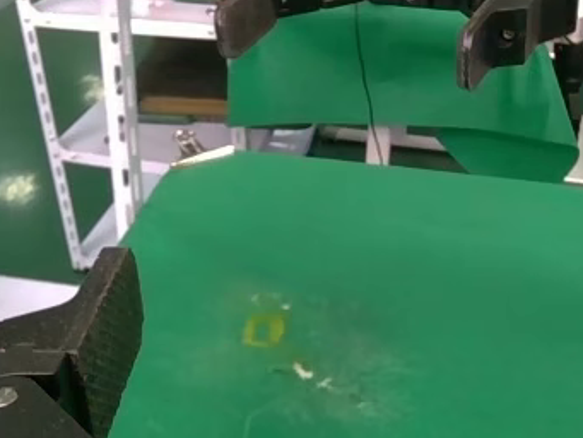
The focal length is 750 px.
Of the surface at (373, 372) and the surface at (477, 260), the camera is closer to the surface at (373, 372).
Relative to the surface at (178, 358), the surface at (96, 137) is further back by 43.2 inches.
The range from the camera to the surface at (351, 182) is 30.2 inches.
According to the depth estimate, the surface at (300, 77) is 52.1 inches from the camera.
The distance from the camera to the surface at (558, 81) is 51.5 inches.
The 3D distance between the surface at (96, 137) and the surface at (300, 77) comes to 21.8 inches.
